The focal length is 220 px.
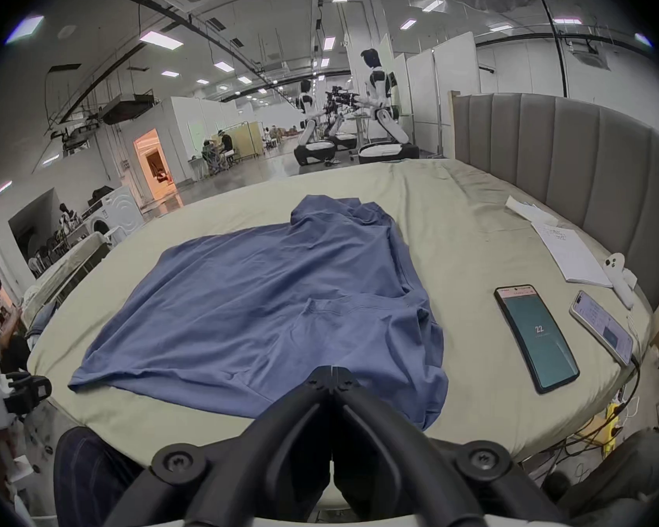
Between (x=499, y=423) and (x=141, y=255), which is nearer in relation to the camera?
(x=499, y=423)

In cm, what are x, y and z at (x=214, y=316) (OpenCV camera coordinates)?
(-17.1, 7.7, 29.6)

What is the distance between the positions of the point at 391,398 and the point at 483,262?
276 mm

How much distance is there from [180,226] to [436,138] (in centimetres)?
361.6

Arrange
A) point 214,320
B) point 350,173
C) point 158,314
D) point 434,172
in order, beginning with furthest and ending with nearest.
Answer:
point 350,173, point 434,172, point 158,314, point 214,320

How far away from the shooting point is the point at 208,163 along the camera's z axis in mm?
5848

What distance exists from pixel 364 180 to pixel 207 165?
7184 millimetres

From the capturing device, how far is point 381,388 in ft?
0.591

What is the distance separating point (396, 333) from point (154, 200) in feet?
27.659

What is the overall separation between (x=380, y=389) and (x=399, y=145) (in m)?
2.699

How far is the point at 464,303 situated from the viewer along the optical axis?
26.1 centimetres

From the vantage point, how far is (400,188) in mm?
649

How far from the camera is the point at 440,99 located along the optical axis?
236.8 centimetres

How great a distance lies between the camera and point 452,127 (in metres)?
0.907

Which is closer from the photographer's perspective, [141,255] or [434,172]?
[141,255]

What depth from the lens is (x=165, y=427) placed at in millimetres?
169

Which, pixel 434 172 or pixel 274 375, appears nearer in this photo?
pixel 274 375

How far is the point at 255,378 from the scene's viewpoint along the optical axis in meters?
0.216

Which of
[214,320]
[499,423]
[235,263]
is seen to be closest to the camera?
[499,423]

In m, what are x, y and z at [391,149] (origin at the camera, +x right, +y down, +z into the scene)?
(0.700, -1.306, 2.262)

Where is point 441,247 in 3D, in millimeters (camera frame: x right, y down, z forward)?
(201, -30, 367)

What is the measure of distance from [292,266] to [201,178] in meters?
7.641

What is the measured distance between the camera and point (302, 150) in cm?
356.8
